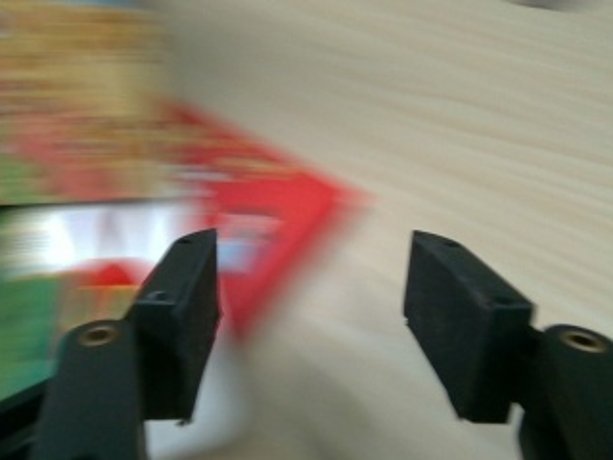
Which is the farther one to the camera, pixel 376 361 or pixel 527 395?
pixel 376 361

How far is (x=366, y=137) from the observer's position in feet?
0.65

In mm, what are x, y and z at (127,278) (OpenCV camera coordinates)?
(-50, 13, 111)

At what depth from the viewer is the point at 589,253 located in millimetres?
167

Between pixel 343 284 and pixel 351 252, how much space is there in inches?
0.57

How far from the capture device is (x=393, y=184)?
182mm

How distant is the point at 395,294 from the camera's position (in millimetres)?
151

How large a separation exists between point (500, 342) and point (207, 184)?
0.12 m

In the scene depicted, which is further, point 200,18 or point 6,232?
point 200,18

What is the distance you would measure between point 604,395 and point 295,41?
0.23 m

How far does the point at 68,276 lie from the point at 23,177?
42 mm

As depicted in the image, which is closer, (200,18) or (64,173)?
(64,173)

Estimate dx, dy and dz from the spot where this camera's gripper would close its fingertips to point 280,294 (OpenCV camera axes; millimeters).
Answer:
(-8, 14, 35)

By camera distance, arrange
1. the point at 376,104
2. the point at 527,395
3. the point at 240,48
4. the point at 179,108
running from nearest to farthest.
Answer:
1. the point at 527,395
2. the point at 179,108
3. the point at 376,104
4. the point at 240,48

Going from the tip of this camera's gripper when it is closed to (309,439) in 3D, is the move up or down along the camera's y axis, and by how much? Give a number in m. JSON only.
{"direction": "down", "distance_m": 0.052}

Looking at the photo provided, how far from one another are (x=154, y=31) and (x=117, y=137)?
14.3 centimetres

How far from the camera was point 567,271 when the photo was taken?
0.16m

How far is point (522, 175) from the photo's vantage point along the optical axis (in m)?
0.19

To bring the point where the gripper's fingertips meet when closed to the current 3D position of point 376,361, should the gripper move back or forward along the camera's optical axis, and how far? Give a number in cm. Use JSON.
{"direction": "forward", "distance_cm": 2.3}

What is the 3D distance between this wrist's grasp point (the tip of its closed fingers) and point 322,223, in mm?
43

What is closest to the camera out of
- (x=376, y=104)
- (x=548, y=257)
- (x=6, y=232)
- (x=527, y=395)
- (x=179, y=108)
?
(x=527, y=395)

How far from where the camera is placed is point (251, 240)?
5.71 inches

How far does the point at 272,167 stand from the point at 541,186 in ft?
0.38

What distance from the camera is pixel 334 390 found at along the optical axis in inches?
5.08

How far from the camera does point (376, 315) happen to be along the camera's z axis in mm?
145

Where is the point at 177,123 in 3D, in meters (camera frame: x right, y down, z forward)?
(-0.057, -0.047, 0.179)

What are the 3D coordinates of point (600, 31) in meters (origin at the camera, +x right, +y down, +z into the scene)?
(0.176, -0.120, 0.266)
